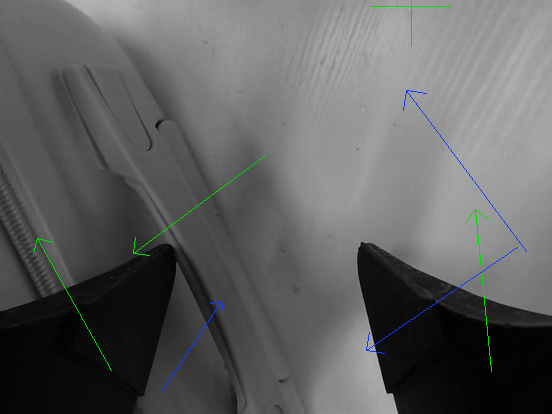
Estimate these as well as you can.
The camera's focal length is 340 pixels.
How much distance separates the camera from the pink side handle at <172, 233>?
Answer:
Roughly 0.148 m
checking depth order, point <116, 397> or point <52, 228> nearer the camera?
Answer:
Point <116, 397>
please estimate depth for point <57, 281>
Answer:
Roughly 0.116 m
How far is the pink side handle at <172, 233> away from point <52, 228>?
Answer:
Roughly 0.045 m
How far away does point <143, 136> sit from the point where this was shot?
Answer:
Roughly 0.153 m
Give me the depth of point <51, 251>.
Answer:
Roughly 0.115 m
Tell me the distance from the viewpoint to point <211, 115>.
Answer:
Roughly 0.202 m
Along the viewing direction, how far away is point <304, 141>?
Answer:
Roughly 0.180 m
